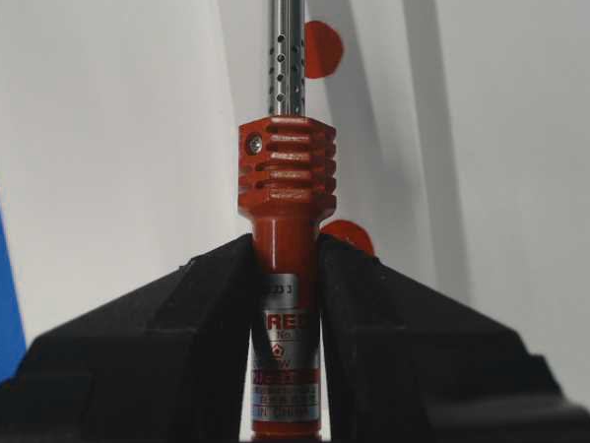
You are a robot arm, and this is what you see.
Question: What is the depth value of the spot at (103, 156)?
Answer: 21.4 cm

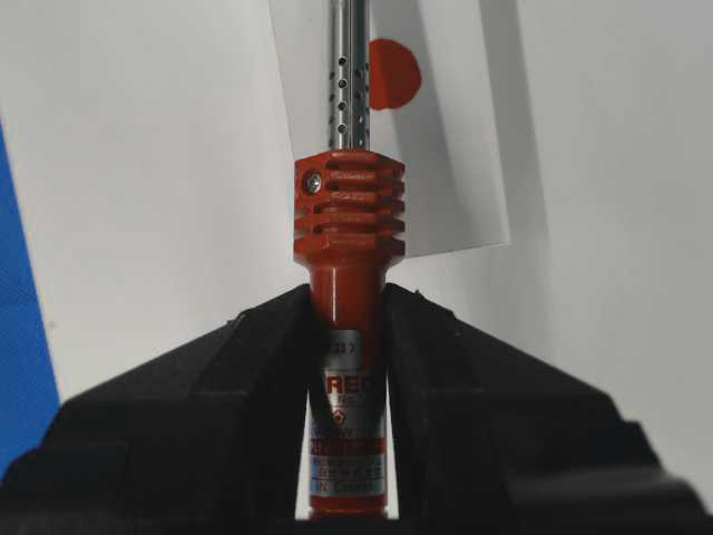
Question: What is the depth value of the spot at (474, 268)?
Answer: 20.9 cm

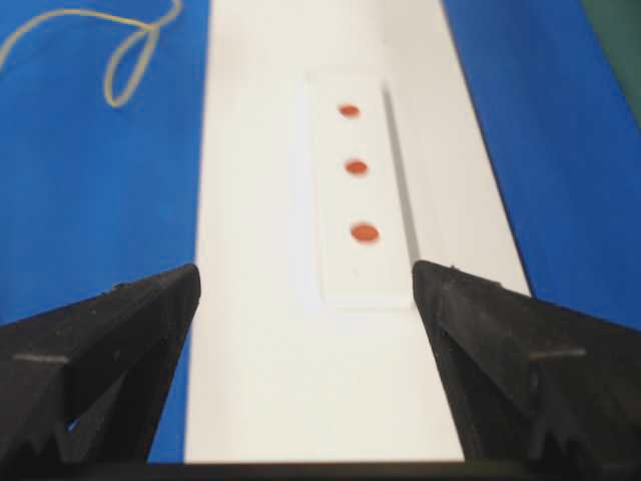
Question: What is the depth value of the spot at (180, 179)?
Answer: 45.9 cm

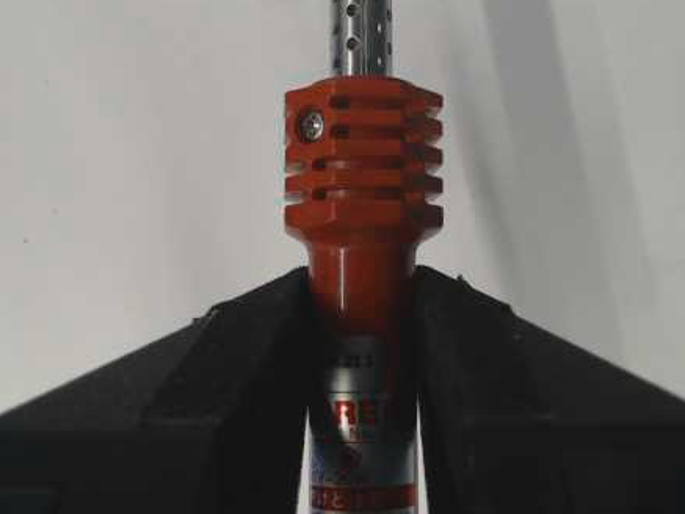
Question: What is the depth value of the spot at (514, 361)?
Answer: 10.0 cm

